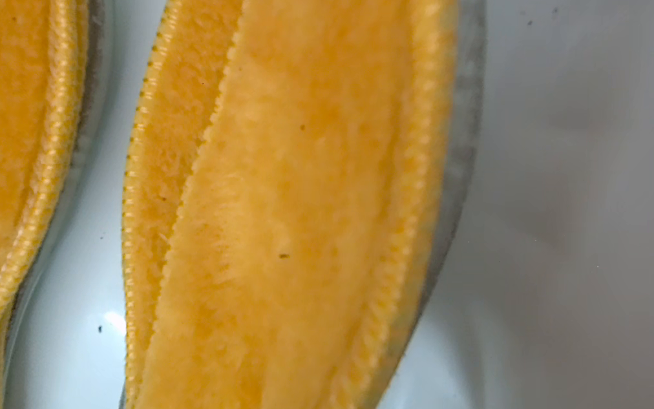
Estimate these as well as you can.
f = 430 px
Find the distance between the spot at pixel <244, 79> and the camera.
about 8.7 cm
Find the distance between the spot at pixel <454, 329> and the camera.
about 11.9 cm
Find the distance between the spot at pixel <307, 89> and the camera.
about 7.6 cm
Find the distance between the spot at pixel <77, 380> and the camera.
about 15.0 cm
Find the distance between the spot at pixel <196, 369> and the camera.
about 9.2 cm
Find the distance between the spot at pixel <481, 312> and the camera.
about 11.7 cm
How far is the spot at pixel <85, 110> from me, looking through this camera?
about 12.2 cm
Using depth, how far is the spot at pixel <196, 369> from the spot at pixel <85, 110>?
about 7.9 cm
